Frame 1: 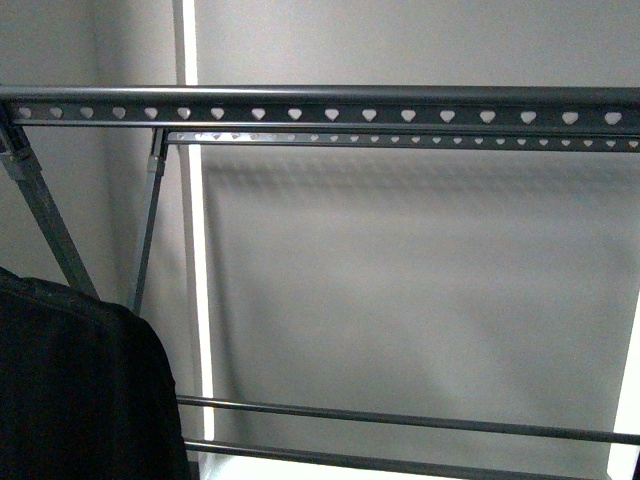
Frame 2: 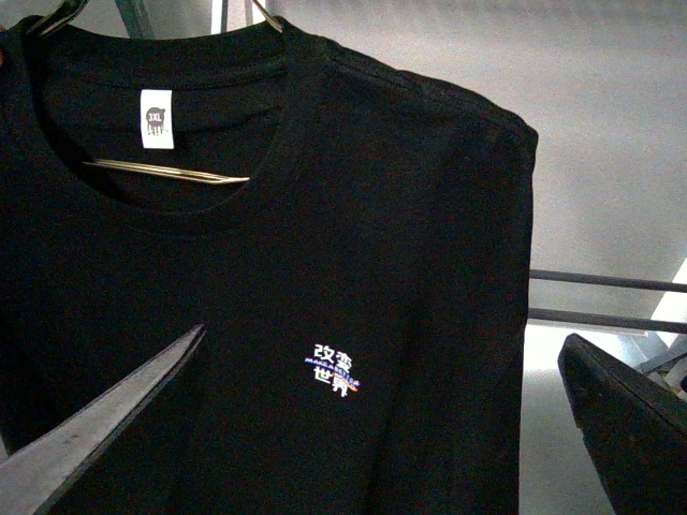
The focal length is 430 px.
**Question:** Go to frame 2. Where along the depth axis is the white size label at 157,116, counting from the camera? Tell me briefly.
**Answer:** I'd say 0.247 m.

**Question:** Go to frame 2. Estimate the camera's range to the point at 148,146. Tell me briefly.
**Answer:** Close to 0.252 m.

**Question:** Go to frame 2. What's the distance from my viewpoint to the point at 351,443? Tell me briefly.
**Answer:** Close to 0.291 m.

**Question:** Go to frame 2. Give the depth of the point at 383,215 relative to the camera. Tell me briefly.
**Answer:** It's about 0.247 m away.

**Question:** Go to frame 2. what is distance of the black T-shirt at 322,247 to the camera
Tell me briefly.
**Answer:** Roughly 0.253 m from the viewpoint.

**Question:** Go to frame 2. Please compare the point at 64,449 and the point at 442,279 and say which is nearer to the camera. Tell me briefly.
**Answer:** The point at 64,449 is closer to the camera.

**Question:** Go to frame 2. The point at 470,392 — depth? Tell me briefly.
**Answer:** Depth: 0.281 m.

